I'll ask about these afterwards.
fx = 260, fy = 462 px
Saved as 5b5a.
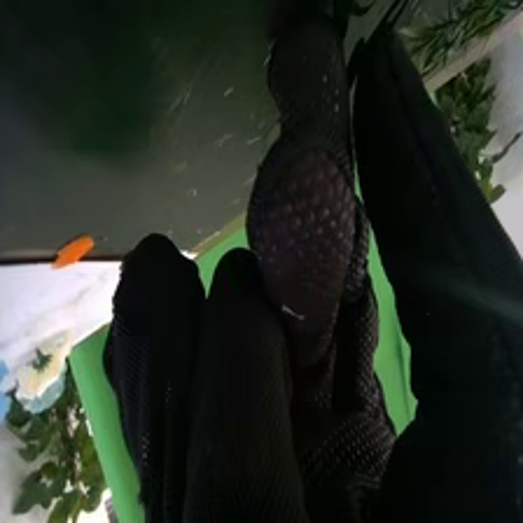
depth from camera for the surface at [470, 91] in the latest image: 229.4 cm
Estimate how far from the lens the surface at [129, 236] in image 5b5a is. 14.6 cm
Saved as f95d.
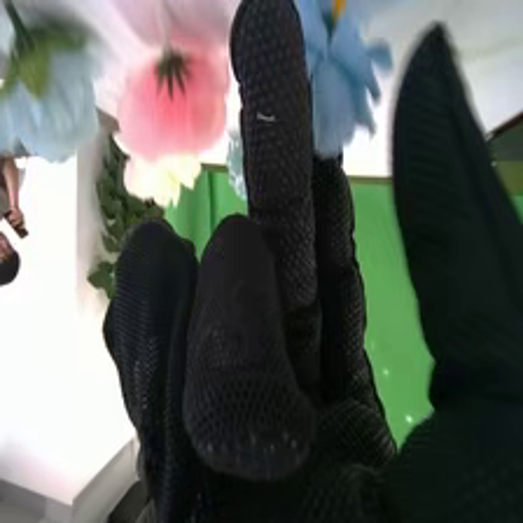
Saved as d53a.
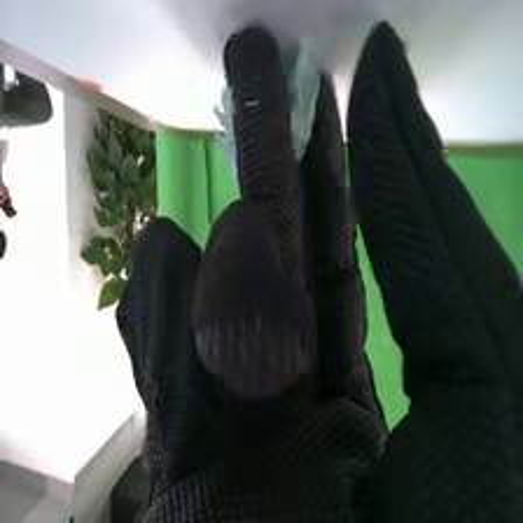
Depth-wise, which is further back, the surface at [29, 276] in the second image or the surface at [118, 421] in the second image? the surface at [118, 421] in the second image
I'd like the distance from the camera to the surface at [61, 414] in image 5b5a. 241.9 cm
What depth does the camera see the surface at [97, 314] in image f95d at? 266.7 cm
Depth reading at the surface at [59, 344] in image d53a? 240.2 cm
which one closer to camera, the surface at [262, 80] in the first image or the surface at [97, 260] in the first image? the surface at [262, 80] in the first image
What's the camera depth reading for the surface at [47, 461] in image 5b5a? 237.9 cm
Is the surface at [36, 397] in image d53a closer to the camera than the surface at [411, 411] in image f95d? nope
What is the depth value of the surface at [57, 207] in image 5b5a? 8.8 cm
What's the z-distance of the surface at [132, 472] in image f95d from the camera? 327.0 cm
